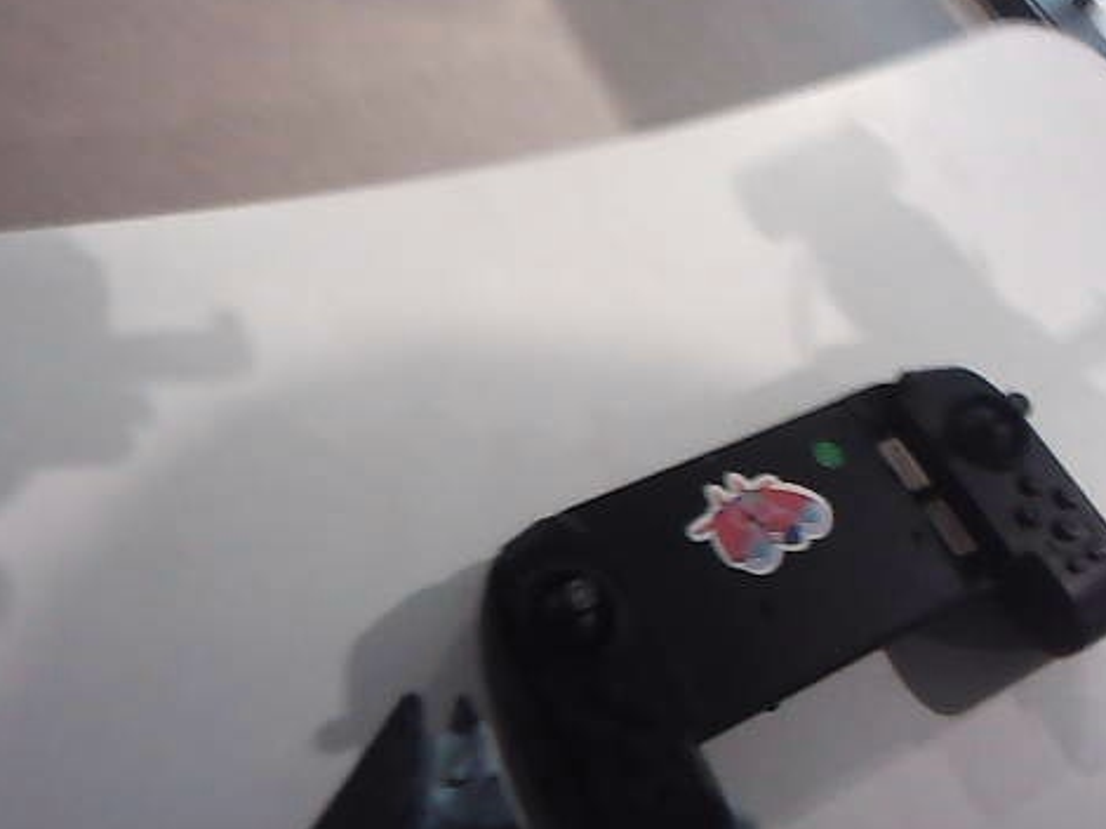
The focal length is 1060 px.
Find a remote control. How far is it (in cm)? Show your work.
Location: (685, 599)
Edge pixels: (512, 763), (1043, 445)
Apparent size = √((1043 - 512)² + (763 - 445)²) = 619 px
True size ≈ 21.8 cm
Depth = focal length × true size / apparent size = 1060 × 21.8 / 619 = 37.3 cm
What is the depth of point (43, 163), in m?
1.318
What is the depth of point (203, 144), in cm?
138.0
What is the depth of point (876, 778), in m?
0.352
